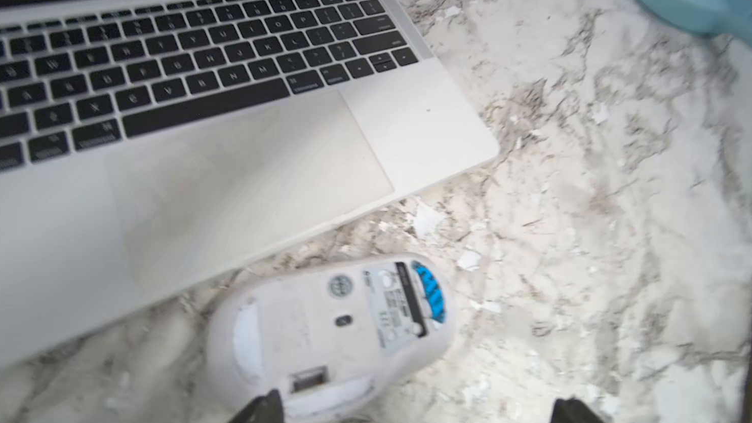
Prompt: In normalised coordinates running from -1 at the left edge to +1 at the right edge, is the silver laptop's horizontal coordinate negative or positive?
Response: negative

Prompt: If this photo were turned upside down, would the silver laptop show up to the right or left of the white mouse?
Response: right

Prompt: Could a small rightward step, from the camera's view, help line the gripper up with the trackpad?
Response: no

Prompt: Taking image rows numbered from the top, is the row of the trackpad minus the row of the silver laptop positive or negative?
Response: positive

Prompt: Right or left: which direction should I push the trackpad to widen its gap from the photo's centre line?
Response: left

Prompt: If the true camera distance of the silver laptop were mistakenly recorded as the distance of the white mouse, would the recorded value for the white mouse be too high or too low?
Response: too high

